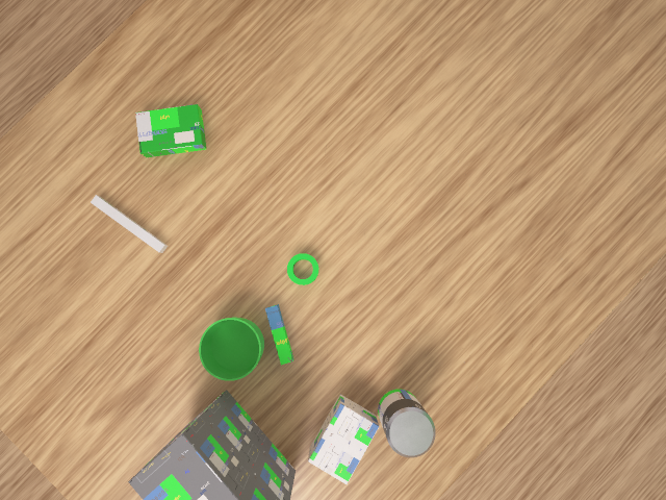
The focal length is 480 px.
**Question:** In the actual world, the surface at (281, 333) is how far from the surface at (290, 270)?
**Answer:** 9.9 cm.

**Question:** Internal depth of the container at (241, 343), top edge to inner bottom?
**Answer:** 5.2 cm.

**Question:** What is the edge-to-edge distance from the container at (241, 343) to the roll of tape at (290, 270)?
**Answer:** 8.9 cm.

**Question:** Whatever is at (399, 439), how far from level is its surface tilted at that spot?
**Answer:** 0°.

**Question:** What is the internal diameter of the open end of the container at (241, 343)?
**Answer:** 8.6 cm.

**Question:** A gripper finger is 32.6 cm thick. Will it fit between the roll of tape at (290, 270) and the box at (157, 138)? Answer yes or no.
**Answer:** No.

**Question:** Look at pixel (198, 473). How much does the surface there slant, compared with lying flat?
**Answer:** 0°.

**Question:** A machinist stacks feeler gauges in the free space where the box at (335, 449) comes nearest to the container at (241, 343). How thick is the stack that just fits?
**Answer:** 13.4 cm.

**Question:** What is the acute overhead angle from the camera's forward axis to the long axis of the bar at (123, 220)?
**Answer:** 58°.

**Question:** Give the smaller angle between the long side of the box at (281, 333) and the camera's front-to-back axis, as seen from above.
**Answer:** 20°.

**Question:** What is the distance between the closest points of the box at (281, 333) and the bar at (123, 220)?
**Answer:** 18.9 cm.

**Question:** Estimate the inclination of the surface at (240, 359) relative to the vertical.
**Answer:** 90°.

